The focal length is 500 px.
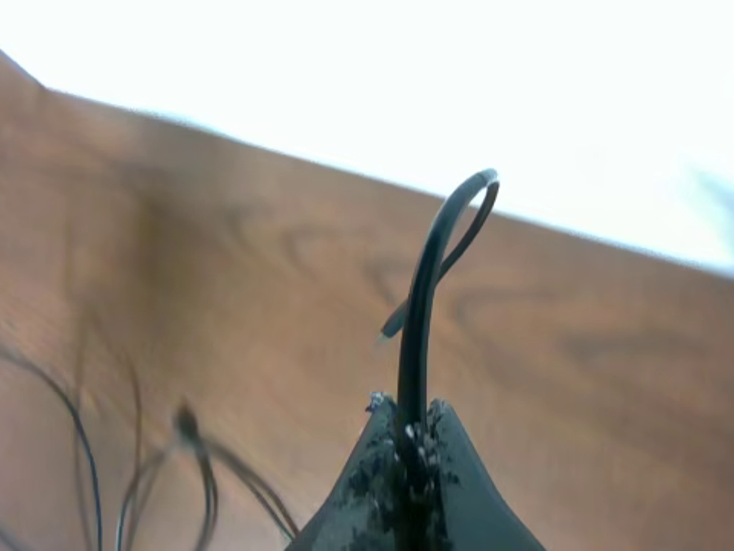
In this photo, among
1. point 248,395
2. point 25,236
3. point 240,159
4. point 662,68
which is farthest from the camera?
point 25,236

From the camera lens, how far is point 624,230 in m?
0.402

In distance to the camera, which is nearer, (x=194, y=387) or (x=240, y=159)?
(x=194, y=387)

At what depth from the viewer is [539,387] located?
15.58 inches

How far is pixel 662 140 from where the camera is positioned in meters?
0.295

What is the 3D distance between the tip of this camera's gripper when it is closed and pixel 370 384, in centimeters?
35.7

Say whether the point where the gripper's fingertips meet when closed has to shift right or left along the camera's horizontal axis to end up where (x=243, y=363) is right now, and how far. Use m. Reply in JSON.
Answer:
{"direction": "left", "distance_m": 0.127}

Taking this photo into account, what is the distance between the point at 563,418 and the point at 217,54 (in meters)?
0.445

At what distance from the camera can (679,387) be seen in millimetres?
360

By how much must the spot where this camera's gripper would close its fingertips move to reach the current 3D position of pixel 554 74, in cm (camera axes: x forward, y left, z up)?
(19.8, -10.7, 15.7)

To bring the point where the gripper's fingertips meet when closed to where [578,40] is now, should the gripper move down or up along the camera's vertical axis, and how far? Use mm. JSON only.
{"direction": "up", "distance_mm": 164}

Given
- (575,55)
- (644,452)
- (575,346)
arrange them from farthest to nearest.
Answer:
(575,346) > (644,452) > (575,55)

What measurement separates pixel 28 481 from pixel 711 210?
66.7 cm

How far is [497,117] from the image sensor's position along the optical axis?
355 mm

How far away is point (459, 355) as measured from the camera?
16.89 inches

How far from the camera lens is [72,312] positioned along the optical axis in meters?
0.606

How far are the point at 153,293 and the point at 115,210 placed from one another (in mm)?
154

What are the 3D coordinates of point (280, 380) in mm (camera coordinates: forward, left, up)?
(477, 81, -99)

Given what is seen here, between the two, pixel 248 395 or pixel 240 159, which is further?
pixel 240 159

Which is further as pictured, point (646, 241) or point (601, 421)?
point (646, 241)

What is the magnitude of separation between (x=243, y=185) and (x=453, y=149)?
0.929 feet

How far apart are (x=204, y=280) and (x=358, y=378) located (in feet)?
0.721

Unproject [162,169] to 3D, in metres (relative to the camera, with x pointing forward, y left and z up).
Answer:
(0.660, 0.262, 0.137)

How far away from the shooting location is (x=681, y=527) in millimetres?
326

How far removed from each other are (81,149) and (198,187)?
0.239 metres

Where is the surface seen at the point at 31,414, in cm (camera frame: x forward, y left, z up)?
(56.1, 36.2, -15.0)

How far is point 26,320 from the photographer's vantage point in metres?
0.624
